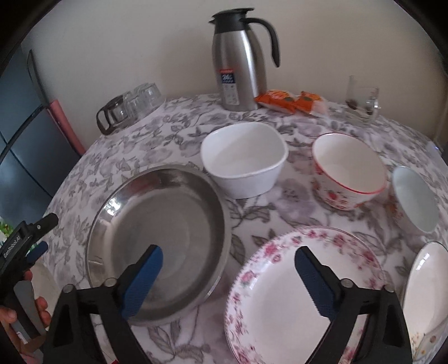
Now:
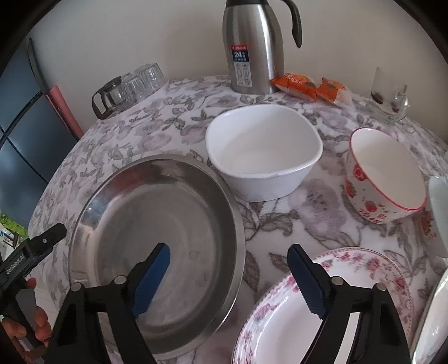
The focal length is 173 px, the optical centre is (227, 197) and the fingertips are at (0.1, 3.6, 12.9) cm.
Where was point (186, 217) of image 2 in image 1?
[188, 212]
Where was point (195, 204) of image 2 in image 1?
[195, 202]
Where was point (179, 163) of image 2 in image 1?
[181, 172]
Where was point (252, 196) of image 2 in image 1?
[238, 194]
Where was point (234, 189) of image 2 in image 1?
[224, 189]
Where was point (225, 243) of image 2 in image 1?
[218, 230]
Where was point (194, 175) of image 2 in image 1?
[193, 180]
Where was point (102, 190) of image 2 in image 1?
[114, 196]
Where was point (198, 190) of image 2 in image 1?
[197, 192]
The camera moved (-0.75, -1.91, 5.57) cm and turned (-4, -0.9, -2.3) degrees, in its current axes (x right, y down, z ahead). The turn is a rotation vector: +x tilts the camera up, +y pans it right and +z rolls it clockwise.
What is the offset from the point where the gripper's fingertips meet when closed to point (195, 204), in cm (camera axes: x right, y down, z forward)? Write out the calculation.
Same point in image 1: (195, 202)
Lens distortion: small
Without the rotation = (195, 202) rotated by (4, 0.9, 2.3) degrees = (198, 189)
Disparity in y = 189 − 204 = -15 px
Pixels from centre = 189 − 197 = -8 px
Depth = (focal length × move down − pixels from centre × move ahead) ÷ disparity = (173 × (-1.91) − (-8) × 5.57) ÷ (-15) = (-330.43 − (-44.56)) ÷ (-15) = -285.87 ÷ (-15) = 19.1 cm
Right of the camera = (x − centre x) × depth ÷ focal length = (195 − 227) × 19.1 ÷ 173 = -3.5 cm
Down from the camera = (y − centre y) × depth ÷ focal length = (204 − 197) × 19.1 ÷ 173 = 0.8 cm
Offset = (right, down, depth) − fingertips = (-3.5, 0.8, 19.1) − (0.1, 3.6, 12.9) = (-3.6, -2.8, 6.2) cm
Is that point where the fingertips would close? no
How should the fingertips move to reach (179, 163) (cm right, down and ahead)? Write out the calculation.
Same point in image 1: (181, 172)
Lens distortion: small
Without the rotation = (181, 172) rotated by (4, 0.9, 2.3) degrees = (185, 158)
Disparity in x = 185 − 179 = 6 px, too small to triangulate
Estimated depth ≈ 19.6 cm
Right of the camera ≈ -5.7 cm
Down from the camera ≈ -4.0 cm
Offset = (right, down, depth) − fingertips = (-5.7, -4.0, 19.6) − (0.1, 3.6, 12.9) = (-5.8, -7.6, 6.7) cm
Is that point where the fingertips would close? no
